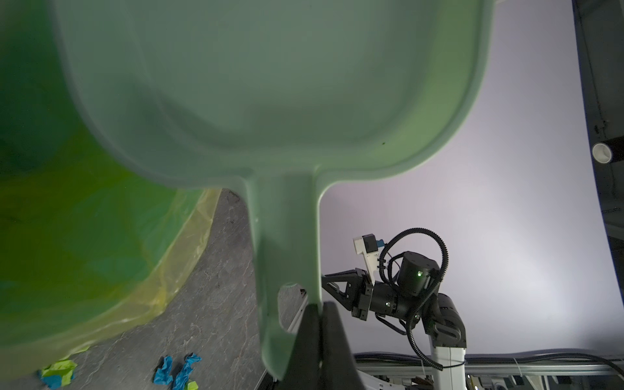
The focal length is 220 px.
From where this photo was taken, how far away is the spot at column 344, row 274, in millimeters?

Approximately 463 mm.

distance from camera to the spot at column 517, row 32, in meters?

Approximately 0.614 m.

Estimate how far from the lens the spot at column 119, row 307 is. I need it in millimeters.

Approximately 94 mm.

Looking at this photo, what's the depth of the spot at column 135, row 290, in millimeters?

Approximately 101 mm.

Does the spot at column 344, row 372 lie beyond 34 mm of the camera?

Yes.

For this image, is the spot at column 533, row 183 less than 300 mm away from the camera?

No.

